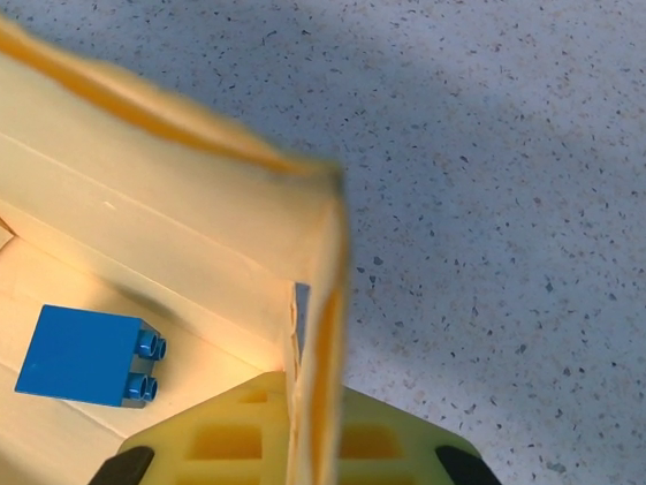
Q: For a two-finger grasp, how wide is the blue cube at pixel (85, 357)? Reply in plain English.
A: From the image, the width of the blue cube at pixel (85, 357) is estimated at 31 millimeters.
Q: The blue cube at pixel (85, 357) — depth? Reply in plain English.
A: The estimated depth of the blue cube at pixel (85, 357) from the camera is 163 millimeters.
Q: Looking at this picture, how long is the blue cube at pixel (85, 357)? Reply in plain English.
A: Taking its longest dimension, the blue cube at pixel (85, 357) measures about 45 millimeters.
